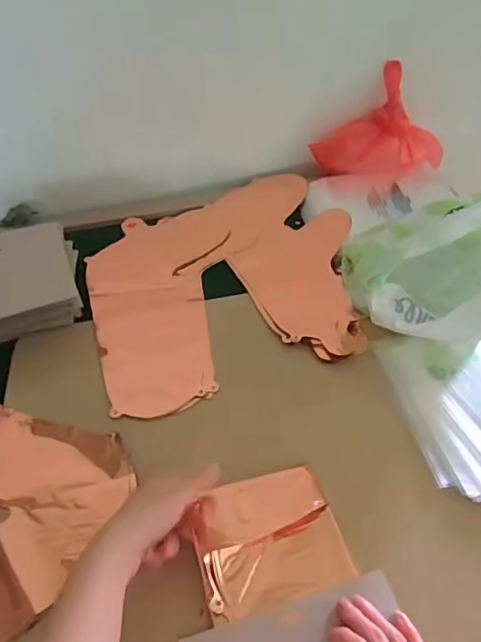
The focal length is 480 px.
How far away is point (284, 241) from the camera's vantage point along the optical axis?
79.0 cm

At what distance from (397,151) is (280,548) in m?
0.705

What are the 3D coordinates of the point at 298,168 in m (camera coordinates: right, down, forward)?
(0.111, -0.292, 0.928)

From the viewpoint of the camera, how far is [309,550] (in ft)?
1.498

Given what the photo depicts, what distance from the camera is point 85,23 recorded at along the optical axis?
2.506ft

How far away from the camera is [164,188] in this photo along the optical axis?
2.921 feet

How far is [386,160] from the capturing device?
0.870m

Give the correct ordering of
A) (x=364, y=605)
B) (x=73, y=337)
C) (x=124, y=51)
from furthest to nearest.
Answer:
1. (x=124, y=51)
2. (x=73, y=337)
3. (x=364, y=605)

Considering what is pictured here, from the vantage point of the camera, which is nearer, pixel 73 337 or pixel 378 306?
pixel 378 306

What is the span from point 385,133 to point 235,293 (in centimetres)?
42.9

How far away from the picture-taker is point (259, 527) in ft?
1.513

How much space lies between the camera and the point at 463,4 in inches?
30.46

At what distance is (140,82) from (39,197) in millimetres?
261

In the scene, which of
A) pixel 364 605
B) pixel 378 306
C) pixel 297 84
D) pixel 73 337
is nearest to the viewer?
pixel 364 605

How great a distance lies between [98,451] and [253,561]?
8.28 inches

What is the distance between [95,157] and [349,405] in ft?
1.942

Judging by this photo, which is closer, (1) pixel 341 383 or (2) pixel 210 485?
(2) pixel 210 485

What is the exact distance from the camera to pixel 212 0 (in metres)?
0.828

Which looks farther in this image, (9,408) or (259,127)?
(259,127)

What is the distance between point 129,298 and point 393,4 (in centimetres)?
66.5

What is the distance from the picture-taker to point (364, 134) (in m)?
0.888

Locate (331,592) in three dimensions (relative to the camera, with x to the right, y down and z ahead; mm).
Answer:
(83, 246, 438)

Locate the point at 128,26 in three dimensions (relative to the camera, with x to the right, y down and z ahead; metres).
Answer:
(-0.185, -0.486, 0.798)
